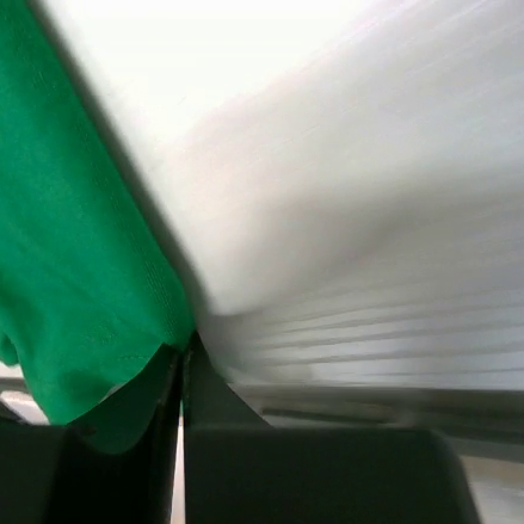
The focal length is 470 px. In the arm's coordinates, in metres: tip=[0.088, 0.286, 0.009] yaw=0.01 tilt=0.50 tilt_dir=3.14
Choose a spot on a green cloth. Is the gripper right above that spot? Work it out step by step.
Green cloth: at (2, 179)
Going straight down, the gripper lands at: (185, 345)
Offset right in the picture ~ -0.050 m
Offset up in the picture ~ 0.052 m
Picture right, in the arm's axes = (cos(yaw), sin(yaw)) = (cos(0.01), sin(0.01)) = (1.000, 0.010)
Picture up, in the arm's axes = (-sin(yaw), cos(yaw)) = (-0.010, 1.000)
Move = offset right * picture right + offset up * picture up = -0.050 * (1.000, 0.010) + 0.052 * (-0.010, 1.000) = (-0.051, 0.051) m
Goal = tip + move = (0.088, 0.286) + (-0.051, 0.051) = (0.037, 0.337) m
Length of the move = sqrt((-0.051)**2 + 0.051**2) = 0.072 m
Lined up (within 0.02 m)? 0.072 >= 0.02, so no
